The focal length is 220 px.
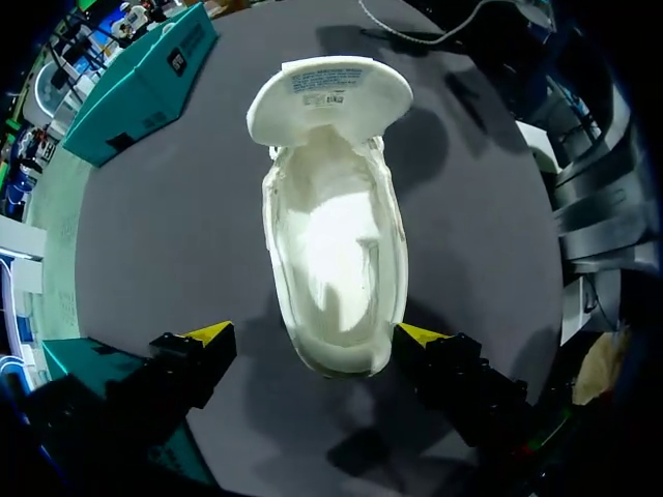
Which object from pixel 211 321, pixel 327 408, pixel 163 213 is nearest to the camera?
pixel 327 408

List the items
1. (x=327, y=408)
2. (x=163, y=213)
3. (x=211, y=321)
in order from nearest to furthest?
1. (x=327, y=408)
2. (x=211, y=321)
3. (x=163, y=213)

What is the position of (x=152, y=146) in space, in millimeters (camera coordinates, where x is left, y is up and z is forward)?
(305, 180, 269)

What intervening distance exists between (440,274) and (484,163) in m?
0.17

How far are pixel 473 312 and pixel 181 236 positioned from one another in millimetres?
363

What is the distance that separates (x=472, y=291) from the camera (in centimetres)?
20.3

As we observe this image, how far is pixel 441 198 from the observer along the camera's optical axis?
22.1cm

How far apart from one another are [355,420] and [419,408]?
0.245 ft

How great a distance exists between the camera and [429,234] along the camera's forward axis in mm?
216

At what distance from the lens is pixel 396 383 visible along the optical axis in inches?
7.65

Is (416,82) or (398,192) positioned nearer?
(398,192)

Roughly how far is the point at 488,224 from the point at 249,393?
34.9 cm

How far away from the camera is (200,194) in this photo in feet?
0.80

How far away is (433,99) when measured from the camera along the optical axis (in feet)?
0.80

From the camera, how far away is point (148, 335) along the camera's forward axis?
8.61 inches

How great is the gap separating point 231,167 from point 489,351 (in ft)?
1.30

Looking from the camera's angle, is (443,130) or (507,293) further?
(443,130)

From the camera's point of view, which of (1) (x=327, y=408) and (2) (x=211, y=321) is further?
(2) (x=211, y=321)

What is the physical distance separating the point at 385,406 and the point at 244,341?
0.17 metres

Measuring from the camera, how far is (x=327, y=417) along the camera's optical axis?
0.19 meters

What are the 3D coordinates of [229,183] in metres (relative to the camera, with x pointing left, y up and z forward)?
(0.115, 0.078, 0.242)

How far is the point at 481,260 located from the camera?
0.21 m

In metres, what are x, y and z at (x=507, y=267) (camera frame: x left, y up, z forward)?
(-0.227, -0.025, 0.202)
